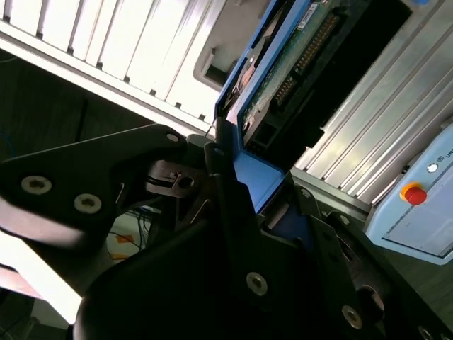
### Is the red button @ (x=415, y=195)'s width bigger than 2.3 inches?
No

### What's the depth to the red button @ (x=415, y=195)? Write numbers in words.
Seventeen inches

